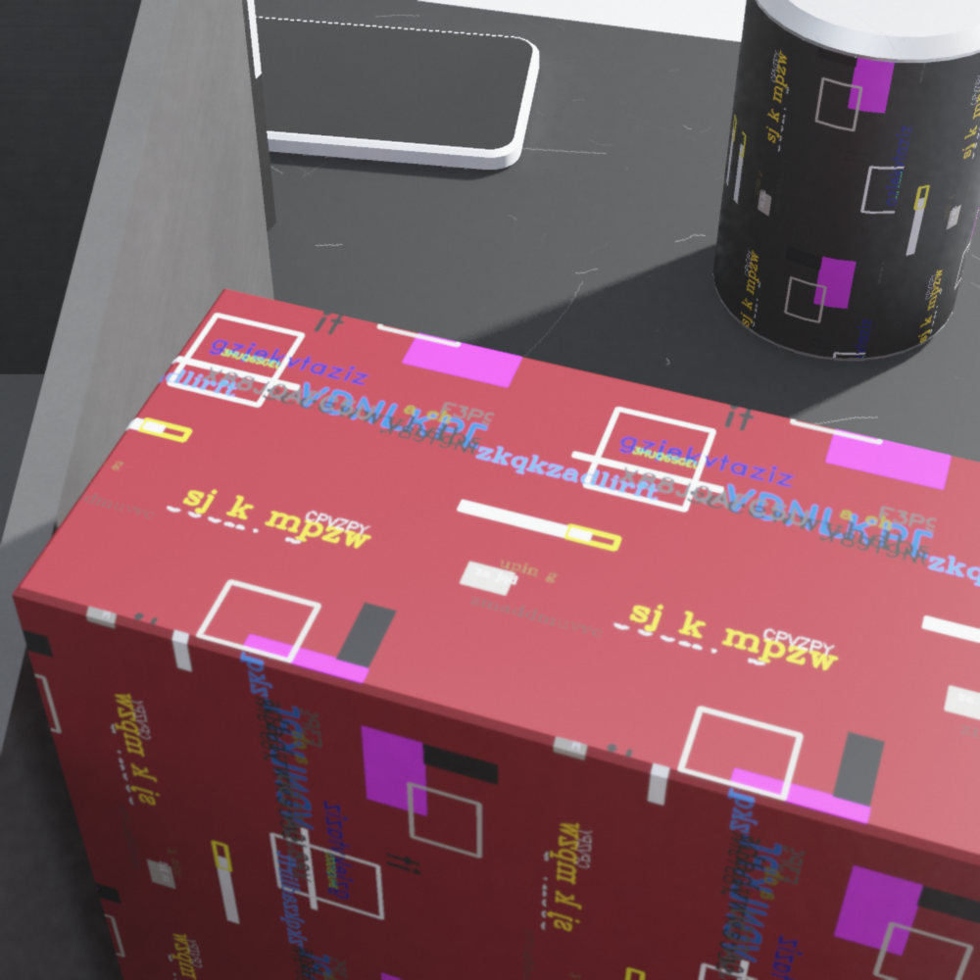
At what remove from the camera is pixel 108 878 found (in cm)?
24.9

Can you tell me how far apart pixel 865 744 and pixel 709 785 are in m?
0.018

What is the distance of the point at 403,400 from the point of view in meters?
0.228

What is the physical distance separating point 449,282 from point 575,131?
3.58 inches

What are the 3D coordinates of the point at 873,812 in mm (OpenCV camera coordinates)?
(40, 34, 185)

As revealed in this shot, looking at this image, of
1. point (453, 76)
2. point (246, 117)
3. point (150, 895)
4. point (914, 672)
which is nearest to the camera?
point (914, 672)

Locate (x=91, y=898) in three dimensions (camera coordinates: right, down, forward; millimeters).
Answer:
(-62, 63, 276)

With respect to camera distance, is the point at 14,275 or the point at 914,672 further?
the point at 14,275

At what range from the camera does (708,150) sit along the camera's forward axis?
60.3cm

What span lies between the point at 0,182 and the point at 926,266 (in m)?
0.255

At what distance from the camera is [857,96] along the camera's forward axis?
460 millimetres

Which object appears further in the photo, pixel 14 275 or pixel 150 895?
pixel 14 275

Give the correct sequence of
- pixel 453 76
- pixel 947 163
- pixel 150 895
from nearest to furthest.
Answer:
pixel 150 895
pixel 947 163
pixel 453 76

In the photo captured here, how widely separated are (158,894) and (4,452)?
0.273 metres

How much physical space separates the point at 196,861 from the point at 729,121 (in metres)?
0.434

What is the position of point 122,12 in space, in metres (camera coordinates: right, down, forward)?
(-0.089, -0.116, 0.433)

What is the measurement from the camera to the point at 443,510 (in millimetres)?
215

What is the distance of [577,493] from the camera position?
0.712ft

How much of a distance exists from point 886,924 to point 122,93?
209mm

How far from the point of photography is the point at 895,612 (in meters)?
0.204

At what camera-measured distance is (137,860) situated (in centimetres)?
24.3

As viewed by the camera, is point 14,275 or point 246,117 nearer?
point 246,117

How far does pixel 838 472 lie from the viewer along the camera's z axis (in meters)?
0.220
